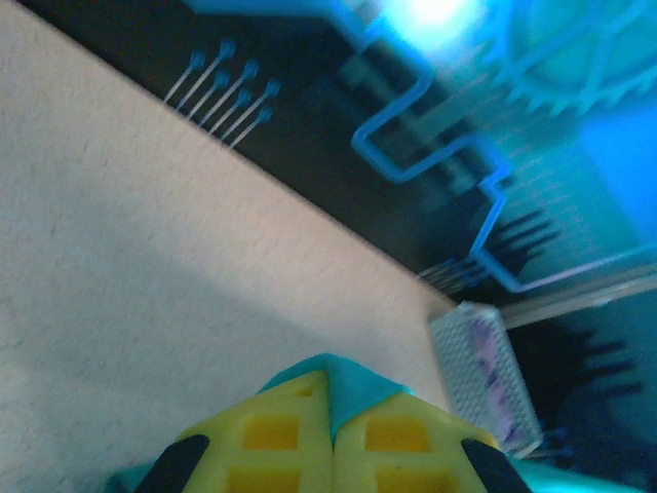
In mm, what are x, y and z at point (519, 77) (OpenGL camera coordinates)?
(248, 218, -514)

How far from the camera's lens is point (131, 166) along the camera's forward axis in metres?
0.471

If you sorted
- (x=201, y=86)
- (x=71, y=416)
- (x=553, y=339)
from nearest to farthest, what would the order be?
1. (x=71, y=416)
2. (x=201, y=86)
3. (x=553, y=339)

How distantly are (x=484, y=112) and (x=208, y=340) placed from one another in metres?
0.472

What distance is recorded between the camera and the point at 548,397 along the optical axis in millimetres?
862

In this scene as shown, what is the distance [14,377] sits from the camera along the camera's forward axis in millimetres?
314

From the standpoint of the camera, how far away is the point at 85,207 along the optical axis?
41.0cm

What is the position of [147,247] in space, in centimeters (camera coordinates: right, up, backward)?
(-20.2, -0.1, -44.4)

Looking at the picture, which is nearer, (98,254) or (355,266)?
(98,254)

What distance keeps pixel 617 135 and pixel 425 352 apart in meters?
0.493

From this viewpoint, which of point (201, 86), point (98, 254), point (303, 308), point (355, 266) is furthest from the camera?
point (355, 266)

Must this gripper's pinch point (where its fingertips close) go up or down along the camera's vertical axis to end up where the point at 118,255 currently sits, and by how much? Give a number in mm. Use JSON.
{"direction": "up", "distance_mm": 25}

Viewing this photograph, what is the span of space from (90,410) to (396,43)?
0.504m

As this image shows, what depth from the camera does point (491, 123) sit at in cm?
57.2

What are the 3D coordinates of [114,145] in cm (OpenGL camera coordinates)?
(-25.0, 11.8, -46.3)

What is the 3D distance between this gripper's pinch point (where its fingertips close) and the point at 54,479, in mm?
337

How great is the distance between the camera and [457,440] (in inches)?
2.46

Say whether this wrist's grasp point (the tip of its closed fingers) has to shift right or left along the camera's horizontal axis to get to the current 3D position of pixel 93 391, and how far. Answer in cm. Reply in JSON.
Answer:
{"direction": "left", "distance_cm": 20.9}

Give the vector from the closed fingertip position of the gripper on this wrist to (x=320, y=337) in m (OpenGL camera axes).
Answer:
(-0.013, -0.101, -0.501)

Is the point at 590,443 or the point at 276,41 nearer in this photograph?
the point at 276,41

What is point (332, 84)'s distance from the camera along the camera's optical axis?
0.527 meters

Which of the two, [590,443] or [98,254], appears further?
[590,443]

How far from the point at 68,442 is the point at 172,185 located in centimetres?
29.9

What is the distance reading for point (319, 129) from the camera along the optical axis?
585 millimetres

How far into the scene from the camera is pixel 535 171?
640 millimetres

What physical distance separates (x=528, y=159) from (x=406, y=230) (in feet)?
0.797

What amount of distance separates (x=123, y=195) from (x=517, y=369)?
35.48 inches
